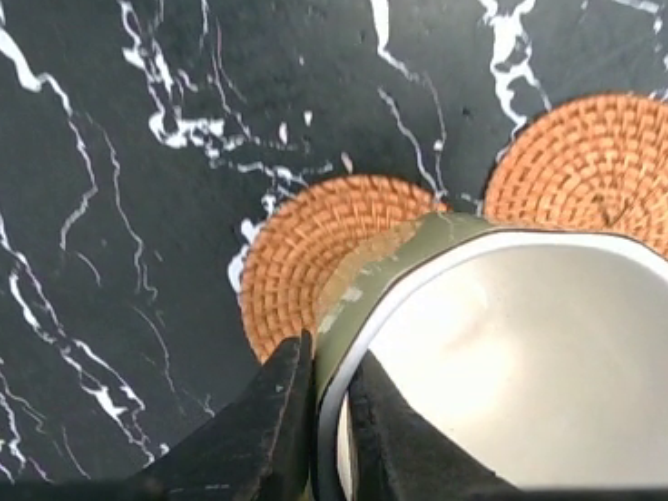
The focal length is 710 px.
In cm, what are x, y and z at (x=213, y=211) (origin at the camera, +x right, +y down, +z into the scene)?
(-5.1, -1.6, 30.2)

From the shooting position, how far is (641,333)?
0.147m

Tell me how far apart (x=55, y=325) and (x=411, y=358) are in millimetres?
200

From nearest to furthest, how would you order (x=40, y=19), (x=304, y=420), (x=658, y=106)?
(x=304, y=420) → (x=658, y=106) → (x=40, y=19)

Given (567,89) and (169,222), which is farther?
(169,222)

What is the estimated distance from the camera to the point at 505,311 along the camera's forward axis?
7.08 inches

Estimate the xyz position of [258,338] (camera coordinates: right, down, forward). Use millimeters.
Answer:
(-33, 38, 311)

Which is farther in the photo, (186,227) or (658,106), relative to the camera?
(186,227)

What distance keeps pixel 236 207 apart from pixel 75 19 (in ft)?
0.327

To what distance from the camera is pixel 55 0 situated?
28.8 centimetres

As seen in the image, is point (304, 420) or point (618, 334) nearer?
point (304, 420)

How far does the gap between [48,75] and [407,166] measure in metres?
0.153

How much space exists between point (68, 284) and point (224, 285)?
7.1 centimetres

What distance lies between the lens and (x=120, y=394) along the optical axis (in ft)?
1.077

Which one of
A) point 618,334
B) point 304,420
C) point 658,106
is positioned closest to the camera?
point 304,420

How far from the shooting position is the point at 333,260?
29.7 centimetres

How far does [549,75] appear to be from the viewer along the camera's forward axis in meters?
0.275

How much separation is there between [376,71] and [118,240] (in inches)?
5.18

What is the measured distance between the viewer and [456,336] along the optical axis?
187 mm

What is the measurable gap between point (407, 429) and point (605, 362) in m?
0.083

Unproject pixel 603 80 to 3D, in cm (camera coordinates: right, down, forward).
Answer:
(10.4, -6.5, 27.3)

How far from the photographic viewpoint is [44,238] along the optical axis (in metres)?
0.314

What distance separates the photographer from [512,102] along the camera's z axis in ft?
0.914
